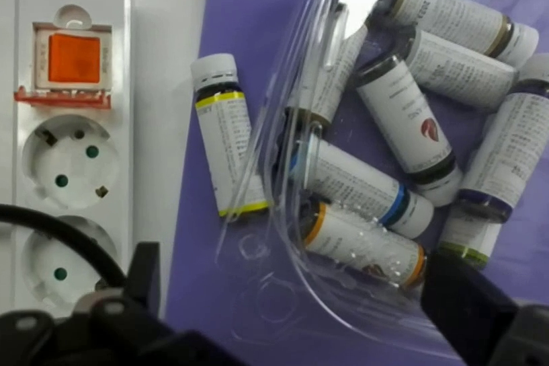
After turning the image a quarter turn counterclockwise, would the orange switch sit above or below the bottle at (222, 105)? below
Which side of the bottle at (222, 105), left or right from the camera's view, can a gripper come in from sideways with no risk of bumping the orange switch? right
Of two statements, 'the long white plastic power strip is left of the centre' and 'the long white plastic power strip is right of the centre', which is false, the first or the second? the second
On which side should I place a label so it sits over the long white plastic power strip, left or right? left
